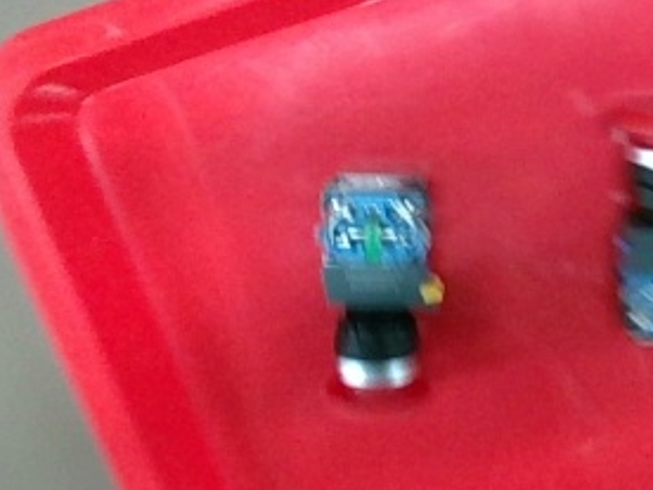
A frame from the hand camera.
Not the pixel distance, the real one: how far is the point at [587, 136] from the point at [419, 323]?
9.1 centimetres
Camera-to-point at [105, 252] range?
33.5 centimetres
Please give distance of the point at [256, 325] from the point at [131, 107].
8.9 centimetres
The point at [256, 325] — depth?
34.5 centimetres
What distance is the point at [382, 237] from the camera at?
29.5 centimetres
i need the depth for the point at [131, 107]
32.9 centimetres
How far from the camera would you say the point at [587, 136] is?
30.7 centimetres
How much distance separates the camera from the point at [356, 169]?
32.3 centimetres
